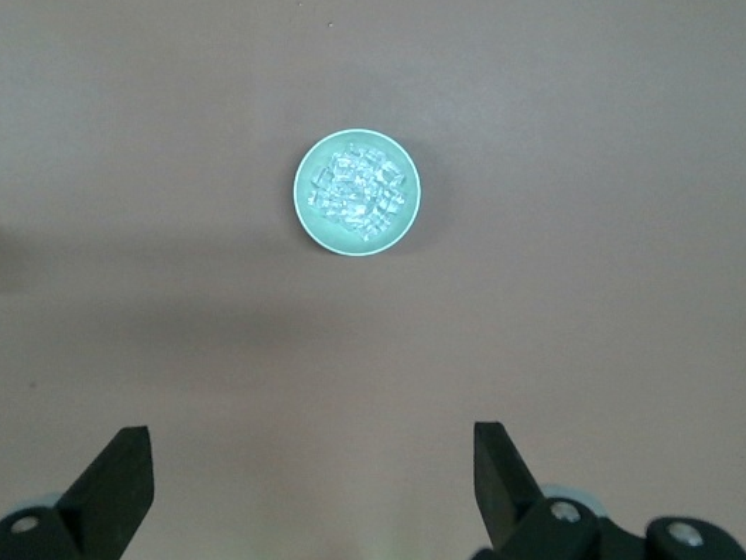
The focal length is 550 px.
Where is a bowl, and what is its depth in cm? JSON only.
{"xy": [332, 232], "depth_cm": 61.5}
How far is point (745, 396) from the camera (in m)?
0.67
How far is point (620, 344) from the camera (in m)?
0.66
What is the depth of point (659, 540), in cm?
9.4
